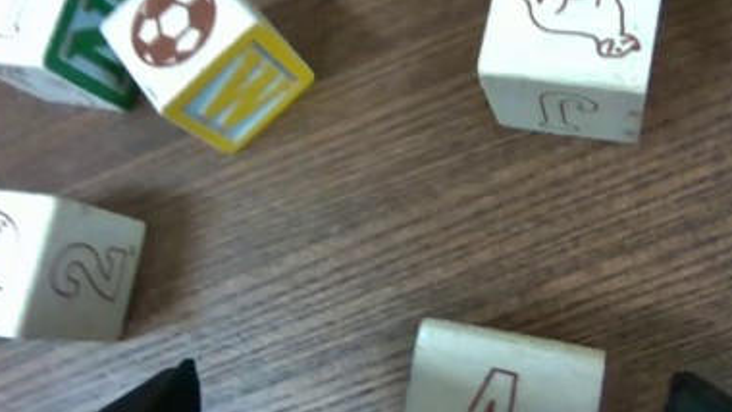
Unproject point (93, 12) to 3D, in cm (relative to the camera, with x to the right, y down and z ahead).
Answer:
(-6.9, -5.0, 16.5)

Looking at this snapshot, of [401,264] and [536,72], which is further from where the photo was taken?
[401,264]

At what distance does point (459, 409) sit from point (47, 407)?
0.116m

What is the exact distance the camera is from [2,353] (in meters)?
0.176

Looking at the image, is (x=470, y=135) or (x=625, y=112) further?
(x=470, y=135)

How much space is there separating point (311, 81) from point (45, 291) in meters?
0.077

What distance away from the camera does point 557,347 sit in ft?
0.322

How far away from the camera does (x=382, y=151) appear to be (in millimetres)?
151

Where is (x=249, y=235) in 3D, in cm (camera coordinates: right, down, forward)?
(-2.8, 0.7, 15.8)

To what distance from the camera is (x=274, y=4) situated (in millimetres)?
173

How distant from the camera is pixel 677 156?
0.126 metres

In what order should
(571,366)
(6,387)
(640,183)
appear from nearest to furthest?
(571,366) < (640,183) < (6,387)

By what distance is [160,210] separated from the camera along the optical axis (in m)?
0.169

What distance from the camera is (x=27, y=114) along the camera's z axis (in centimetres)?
19.5

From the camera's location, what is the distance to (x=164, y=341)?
15.9 cm

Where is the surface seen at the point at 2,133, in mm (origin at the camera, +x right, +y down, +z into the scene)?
(-108, -22, 197)

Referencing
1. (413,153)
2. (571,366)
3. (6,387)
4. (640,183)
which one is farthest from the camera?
(6,387)

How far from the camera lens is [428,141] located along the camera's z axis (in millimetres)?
147

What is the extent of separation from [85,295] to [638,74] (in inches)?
5.08

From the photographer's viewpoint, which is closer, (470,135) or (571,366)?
(571,366)

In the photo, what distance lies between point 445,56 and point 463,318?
63mm

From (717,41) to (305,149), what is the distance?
3.92 inches

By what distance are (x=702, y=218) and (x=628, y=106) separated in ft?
0.102
